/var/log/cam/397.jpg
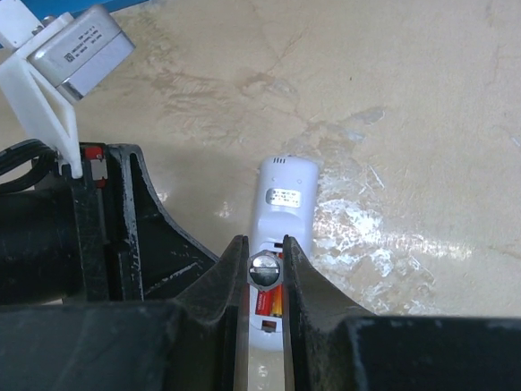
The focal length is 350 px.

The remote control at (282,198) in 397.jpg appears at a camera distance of 25.7 cm.
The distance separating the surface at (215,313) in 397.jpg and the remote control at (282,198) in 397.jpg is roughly 18.9 cm.
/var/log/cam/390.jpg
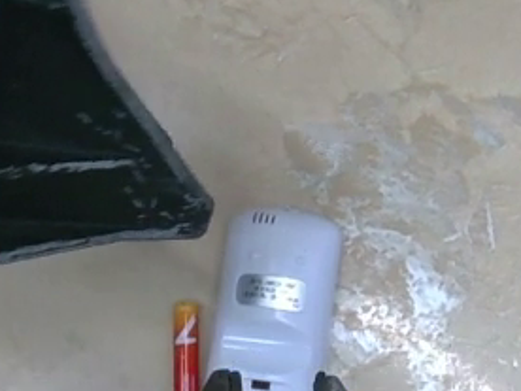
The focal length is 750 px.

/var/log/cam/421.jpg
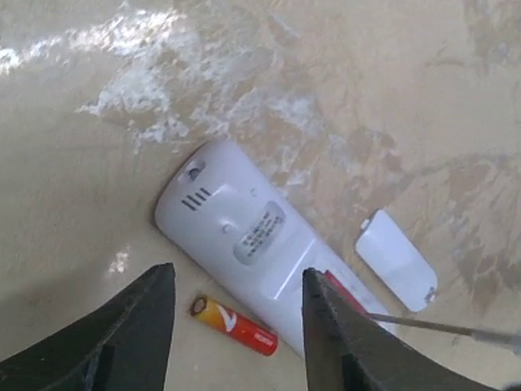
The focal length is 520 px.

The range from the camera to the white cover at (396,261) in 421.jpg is 27.6 cm.
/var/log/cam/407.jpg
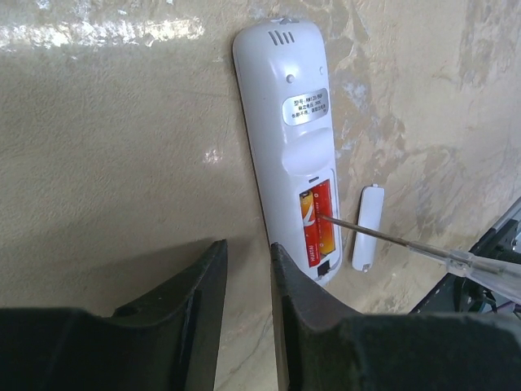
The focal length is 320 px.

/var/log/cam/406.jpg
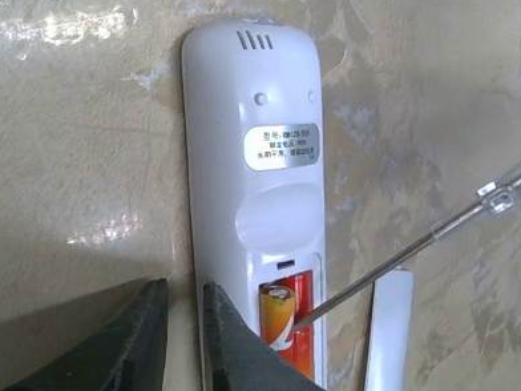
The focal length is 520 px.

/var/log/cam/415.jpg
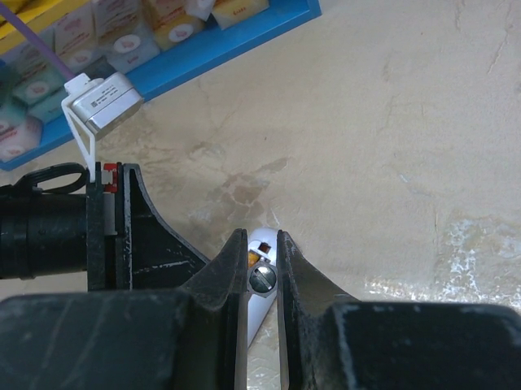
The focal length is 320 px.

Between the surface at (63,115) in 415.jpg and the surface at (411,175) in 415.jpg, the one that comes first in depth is the surface at (411,175) in 415.jpg.
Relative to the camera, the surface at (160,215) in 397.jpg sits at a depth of 18.7 cm.
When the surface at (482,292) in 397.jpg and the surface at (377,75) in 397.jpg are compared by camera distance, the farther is the surface at (377,75) in 397.jpg.
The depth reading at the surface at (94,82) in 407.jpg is 10.5 cm.
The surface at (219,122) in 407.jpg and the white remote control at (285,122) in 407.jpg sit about 2.8 cm from each other.
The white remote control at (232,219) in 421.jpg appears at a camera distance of 19.8 cm.
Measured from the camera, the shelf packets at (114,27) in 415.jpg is 40.0 cm away.
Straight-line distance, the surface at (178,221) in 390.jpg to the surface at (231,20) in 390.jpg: 14.3 cm.
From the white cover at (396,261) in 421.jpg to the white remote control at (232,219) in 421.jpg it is 11.6 cm.
